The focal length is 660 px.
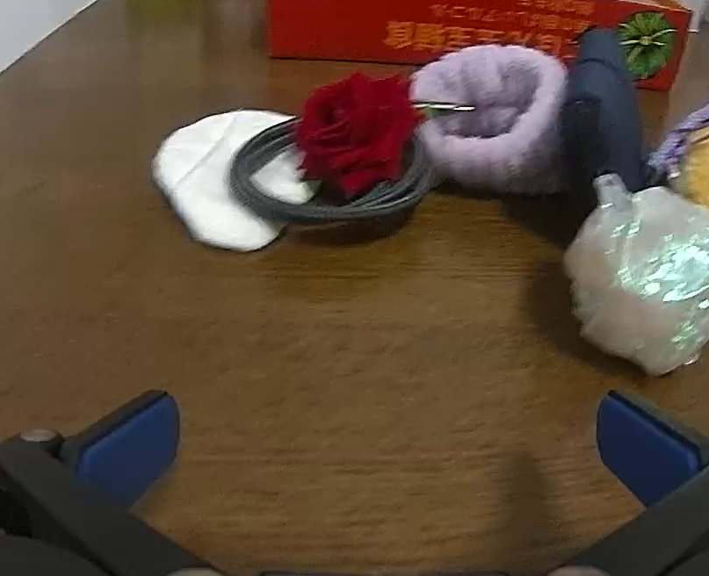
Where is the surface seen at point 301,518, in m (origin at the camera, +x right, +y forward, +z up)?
(-0.015, 0.171, -0.063)

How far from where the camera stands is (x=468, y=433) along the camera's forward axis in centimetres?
19.8

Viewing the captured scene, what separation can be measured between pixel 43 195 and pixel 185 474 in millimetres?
184

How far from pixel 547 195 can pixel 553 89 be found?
0.055 meters

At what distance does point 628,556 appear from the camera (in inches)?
2.62

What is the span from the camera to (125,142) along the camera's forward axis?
343mm

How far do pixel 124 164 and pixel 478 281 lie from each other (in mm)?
191

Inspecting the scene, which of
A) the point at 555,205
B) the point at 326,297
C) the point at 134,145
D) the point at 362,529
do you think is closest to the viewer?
the point at 362,529

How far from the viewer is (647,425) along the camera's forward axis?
0.115 meters

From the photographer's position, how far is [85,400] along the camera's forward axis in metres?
0.197

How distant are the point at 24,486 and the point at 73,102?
37.2 cm

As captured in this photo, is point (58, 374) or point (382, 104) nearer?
point (58, 374)

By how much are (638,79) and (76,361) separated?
17.91 inches

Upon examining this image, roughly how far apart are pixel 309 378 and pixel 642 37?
0.399 m

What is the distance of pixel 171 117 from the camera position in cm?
37.3

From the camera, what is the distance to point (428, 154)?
28.8 centimetres

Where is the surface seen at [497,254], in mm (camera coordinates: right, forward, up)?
(61, 275, 14)

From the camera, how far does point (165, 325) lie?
22.9cm

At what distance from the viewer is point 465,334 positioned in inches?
9.21

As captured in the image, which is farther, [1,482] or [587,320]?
[587,320]

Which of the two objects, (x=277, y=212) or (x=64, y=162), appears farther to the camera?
(x=64, y=162)

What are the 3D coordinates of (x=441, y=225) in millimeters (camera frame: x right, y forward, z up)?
(39, 292, 28)

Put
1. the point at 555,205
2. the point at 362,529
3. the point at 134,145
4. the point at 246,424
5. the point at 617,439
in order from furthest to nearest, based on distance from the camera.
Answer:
the point at 134,145, the point at 555,205, the point at 246,424, the point at 362,529, the point at 617,439
